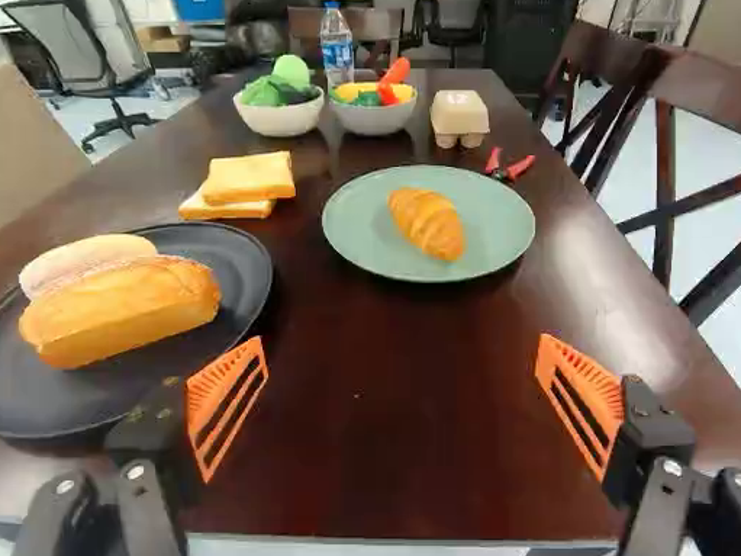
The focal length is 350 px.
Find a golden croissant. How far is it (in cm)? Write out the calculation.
Location: (427, 221)
Edge pixels: (413, 244), (444, 197)
Size in pixels = sqrt((444 - 413)**2 + (244 - 197)**2) = 56 px
Actual size ~ 6.4 cm
Depth = focal length * actual size / size in pixels = 350 * 6.4 / 56 = 40.0 cm
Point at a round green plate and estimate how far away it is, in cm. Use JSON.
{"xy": [350, 224], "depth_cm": 42.9}
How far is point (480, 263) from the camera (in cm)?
37.2
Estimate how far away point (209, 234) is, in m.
0.409
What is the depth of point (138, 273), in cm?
27.6
